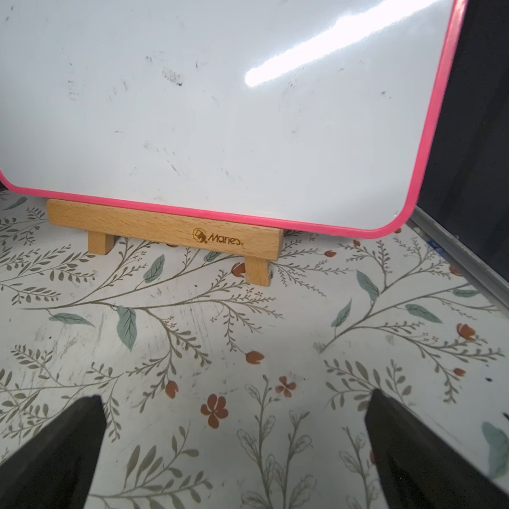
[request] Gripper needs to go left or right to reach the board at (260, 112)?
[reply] right
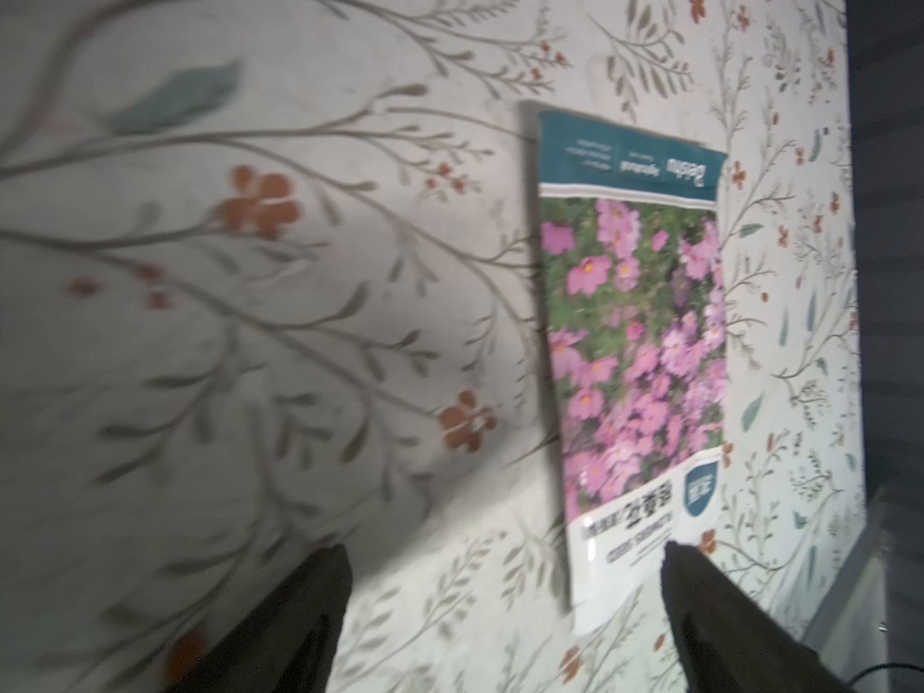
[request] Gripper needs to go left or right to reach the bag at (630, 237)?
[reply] right
